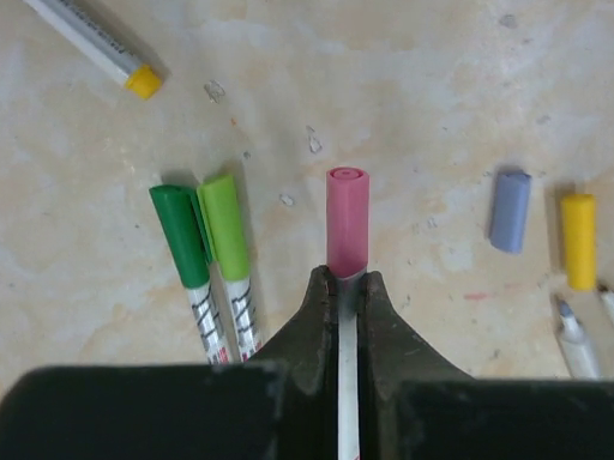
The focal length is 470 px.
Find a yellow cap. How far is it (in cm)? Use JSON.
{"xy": [143, 82], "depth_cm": 15.2}
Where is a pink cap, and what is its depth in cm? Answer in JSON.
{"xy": [348, 183], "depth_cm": 12.2}
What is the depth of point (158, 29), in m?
0.153
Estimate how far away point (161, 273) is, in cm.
19.0
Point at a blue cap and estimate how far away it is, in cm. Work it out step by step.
Pixel: (513, 183)
Endpoints: (505, 251), (514, 170)
Size in pixels = √((514 − 505)² + (251 − 170)²) = 81 px
True size ≈ 3.2 cm
Depth = focal length × true size / size in pixels = 470 × 3.2 / 81 = 18.6 cm
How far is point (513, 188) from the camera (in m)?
0.176
